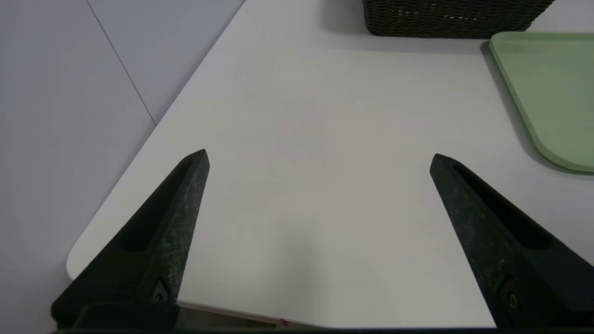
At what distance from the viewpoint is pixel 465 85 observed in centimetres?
38.1

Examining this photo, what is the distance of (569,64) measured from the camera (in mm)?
392

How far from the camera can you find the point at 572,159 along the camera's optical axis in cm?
29.1

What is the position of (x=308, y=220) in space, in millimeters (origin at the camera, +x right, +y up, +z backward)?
(11, -46, -268)

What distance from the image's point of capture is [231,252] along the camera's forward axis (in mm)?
251

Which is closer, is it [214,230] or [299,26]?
[214,230]

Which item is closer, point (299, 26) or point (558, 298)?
point (558, 298)

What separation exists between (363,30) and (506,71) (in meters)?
0.223

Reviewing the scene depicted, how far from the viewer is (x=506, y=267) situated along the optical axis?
0.257 feet

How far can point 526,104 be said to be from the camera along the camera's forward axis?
34.7 centimetres

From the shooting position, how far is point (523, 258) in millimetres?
72

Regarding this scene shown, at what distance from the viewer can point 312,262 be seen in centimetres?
24.2

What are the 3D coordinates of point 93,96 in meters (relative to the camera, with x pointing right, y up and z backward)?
(-0.194, 0.069, -0.282)

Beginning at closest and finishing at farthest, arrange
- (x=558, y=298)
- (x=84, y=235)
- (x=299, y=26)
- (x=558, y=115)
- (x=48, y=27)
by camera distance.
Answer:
(x=558, y=298) < (x=48, y=27) < (x=84, y=235) < (x=558, y=115) < (x=299, y=26)

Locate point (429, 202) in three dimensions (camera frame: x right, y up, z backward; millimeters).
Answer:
(122, -31, -272)

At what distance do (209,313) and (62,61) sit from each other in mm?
242

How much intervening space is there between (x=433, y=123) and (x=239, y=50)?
314 mm

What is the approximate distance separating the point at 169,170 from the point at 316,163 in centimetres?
15.4

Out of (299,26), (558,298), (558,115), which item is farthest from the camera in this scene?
(299,26)

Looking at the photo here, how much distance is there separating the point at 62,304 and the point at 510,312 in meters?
0.106

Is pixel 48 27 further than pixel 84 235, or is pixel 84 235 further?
pixel 84 235

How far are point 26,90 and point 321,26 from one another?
422 millimetres

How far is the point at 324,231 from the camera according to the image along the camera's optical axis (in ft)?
0.850
